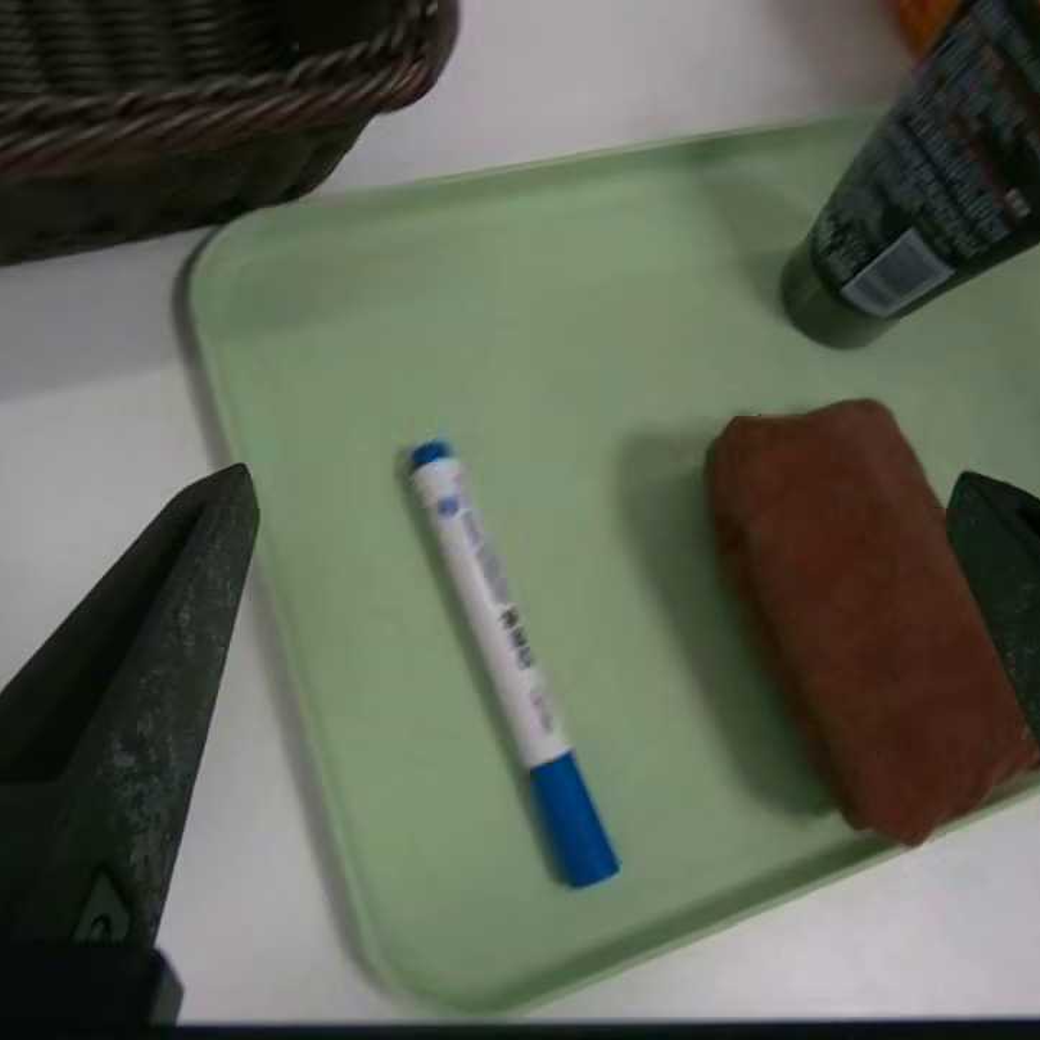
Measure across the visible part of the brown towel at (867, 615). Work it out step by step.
Actual size ~ 12.8 cm
Endpoints: (772, 417), (962, 813)
Apparent size = sqrt((962 - 772)**2 + (813 - 417)**2) = 439 px
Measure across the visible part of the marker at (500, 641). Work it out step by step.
Actual size ~ 14.4 cm
Endpoints: (423, 445), (596, 883)
Apparent size = sqrt((596 - 423)**2 + (883 - 445)**2) = 471 px
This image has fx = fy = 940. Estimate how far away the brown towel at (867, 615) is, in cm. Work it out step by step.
Distance = focal length * actual size / apparent size = 940 * 12.8 / 439 = 27.4 cm
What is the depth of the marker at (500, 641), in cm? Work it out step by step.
Distance = focal length * actual size / apparent size = 940 * 14.4 / 471 = 28.7 cm
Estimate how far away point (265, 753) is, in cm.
28.0
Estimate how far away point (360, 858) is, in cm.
27.5
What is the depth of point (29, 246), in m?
0.30
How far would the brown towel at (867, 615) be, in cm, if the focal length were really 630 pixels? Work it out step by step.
Distance = focal length * actual size / apparent size = 630 * 12.8 / 439 = 18.4 cm
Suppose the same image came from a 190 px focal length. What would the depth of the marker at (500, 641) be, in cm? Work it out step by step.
Distance = focal length * actual size / apparent size = 190 * 14.4 / 471 = 5.8 cm
